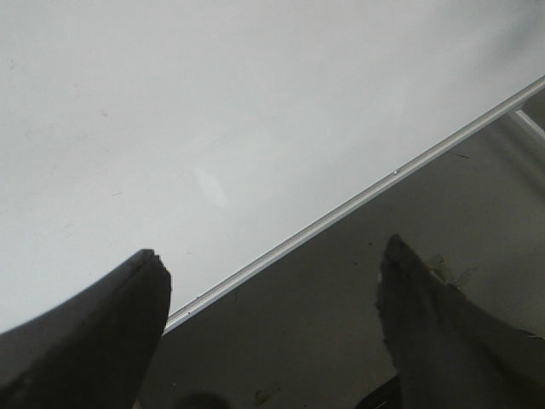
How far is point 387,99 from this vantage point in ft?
1.413

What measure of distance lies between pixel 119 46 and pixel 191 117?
0.252ft

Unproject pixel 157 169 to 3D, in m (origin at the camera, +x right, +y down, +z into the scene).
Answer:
(-0.100, -0.013, 0.361)

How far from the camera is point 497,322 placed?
0.259 ft

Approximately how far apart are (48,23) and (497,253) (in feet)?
3.827

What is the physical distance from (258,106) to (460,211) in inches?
38.67

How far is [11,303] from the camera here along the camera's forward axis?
361 mm

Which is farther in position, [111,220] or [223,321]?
[223,321]

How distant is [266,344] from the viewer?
109.7cm

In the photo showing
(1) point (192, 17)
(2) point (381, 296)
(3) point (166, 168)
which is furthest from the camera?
(3) point (166, 168)

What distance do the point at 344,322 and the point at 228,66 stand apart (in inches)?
35.72

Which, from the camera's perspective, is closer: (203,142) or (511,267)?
(203,142)

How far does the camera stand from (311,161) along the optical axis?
42.9cm

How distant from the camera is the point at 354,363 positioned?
1056mm

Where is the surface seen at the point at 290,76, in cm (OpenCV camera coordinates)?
(1.6, -9.7, 37.3)

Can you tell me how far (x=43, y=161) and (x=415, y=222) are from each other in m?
1.043

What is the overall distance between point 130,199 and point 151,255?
27.2 cm

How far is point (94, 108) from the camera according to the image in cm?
31.7

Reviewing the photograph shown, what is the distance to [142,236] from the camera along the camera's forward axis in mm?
386

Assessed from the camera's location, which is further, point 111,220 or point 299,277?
point 299,277

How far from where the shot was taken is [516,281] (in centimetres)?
109.1

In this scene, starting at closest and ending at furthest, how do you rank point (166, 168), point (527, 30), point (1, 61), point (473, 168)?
1. point (1, 61)
2. point (166, 168)
3. point (527, 30)
4. point (473, 168)

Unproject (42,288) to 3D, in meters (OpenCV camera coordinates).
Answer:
(-0.201, 0.090, 0.367)
